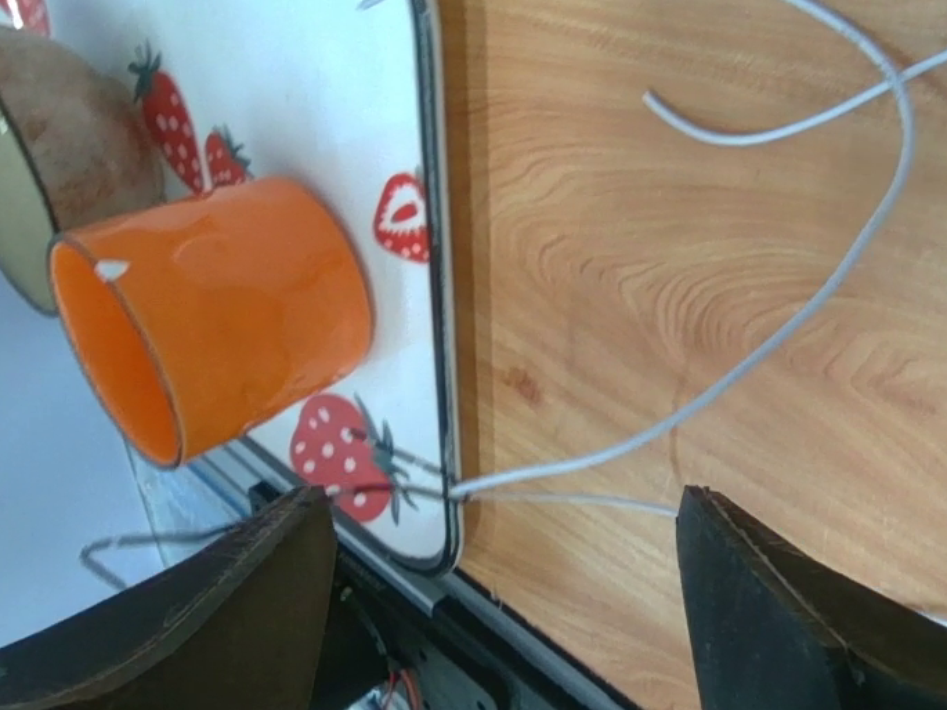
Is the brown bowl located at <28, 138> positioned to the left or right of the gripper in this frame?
Left
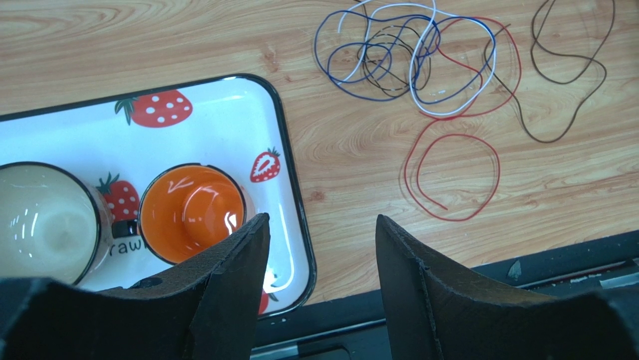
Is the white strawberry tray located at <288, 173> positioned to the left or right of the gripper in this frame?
Left
